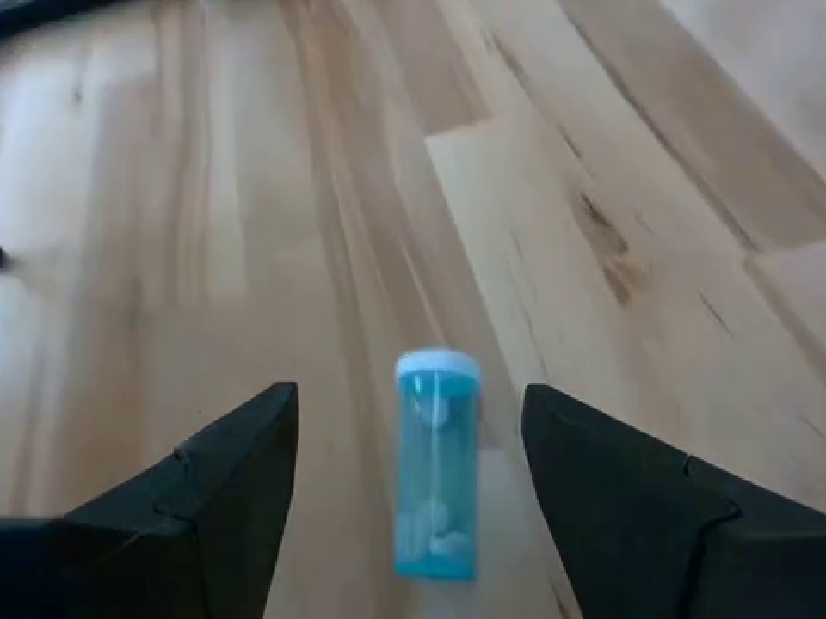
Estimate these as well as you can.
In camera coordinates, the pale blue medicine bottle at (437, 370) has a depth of 0.168 m.
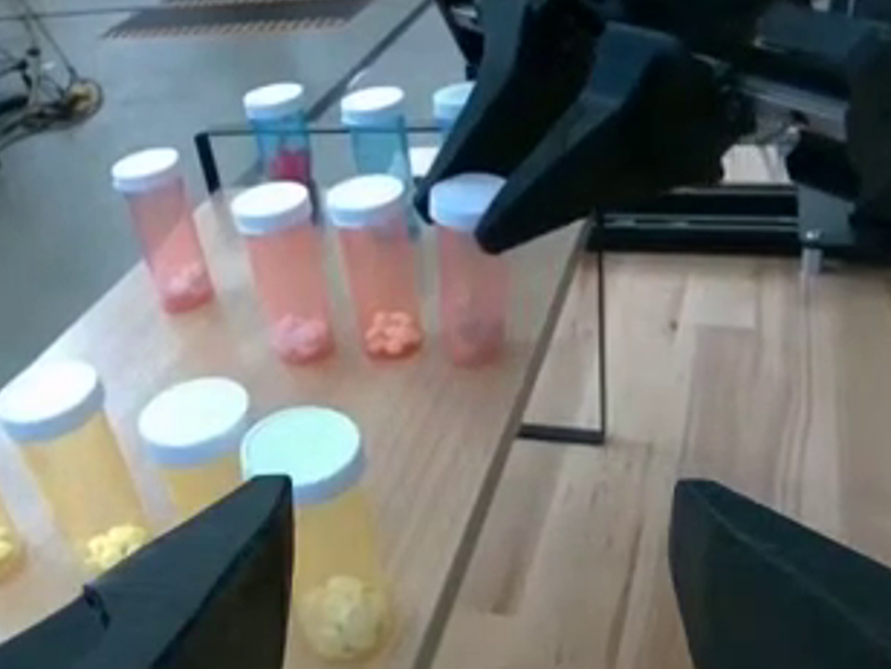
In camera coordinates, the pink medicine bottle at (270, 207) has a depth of 0.316 m.
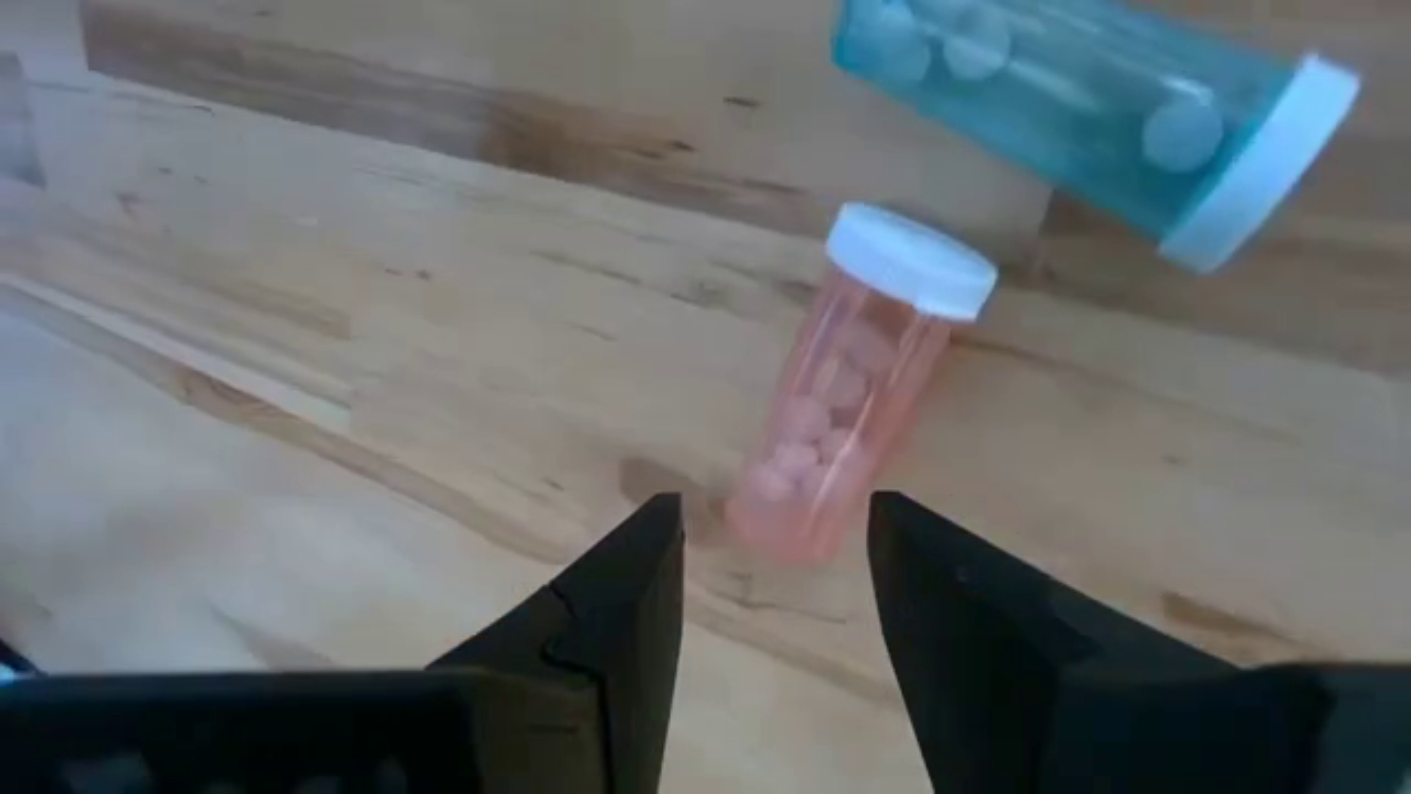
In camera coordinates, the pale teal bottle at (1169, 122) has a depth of 0.092 m.
